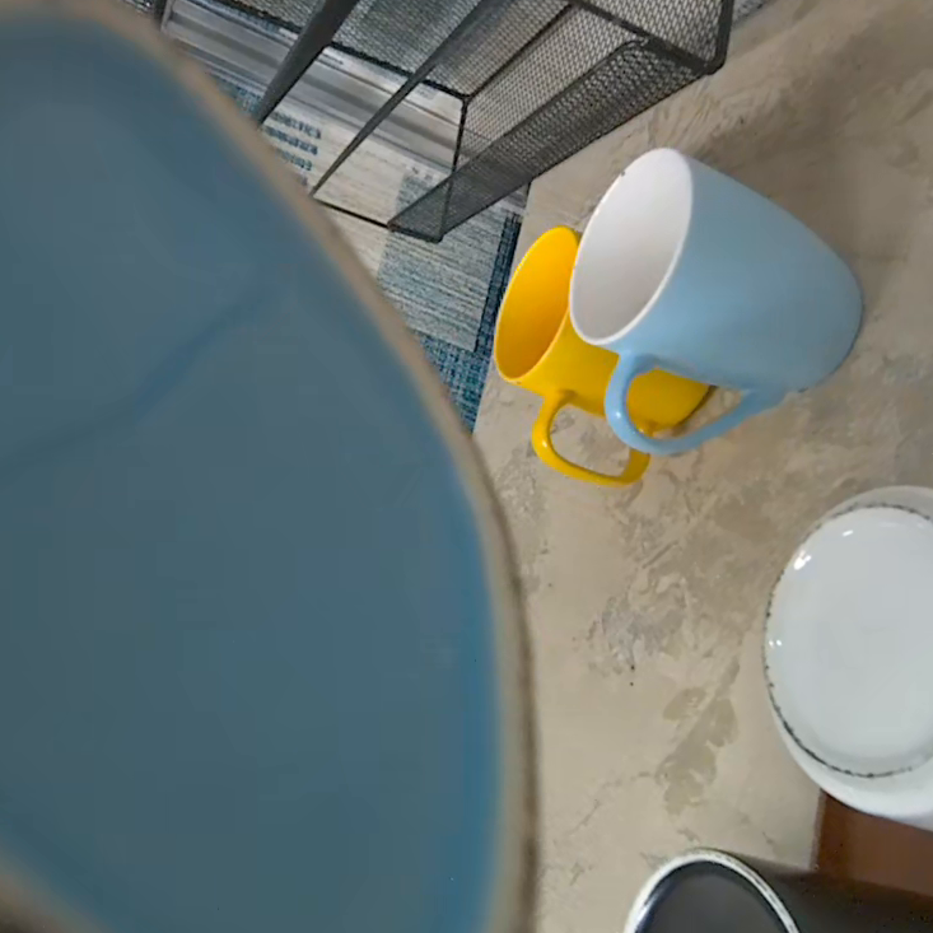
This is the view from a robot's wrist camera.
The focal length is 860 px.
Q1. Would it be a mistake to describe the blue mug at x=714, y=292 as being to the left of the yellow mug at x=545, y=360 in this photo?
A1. yes

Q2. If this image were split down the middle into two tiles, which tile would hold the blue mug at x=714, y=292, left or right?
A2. right

